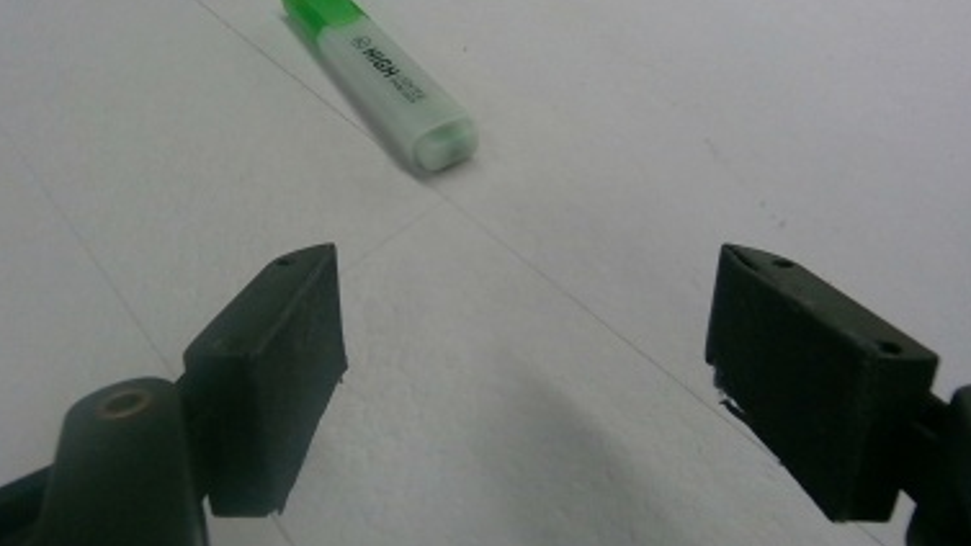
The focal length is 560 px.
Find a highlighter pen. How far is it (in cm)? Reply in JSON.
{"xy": [410, 112], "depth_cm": 18.7}
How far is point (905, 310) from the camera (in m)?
0.17
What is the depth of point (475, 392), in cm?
14.6
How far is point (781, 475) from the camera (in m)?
0.14
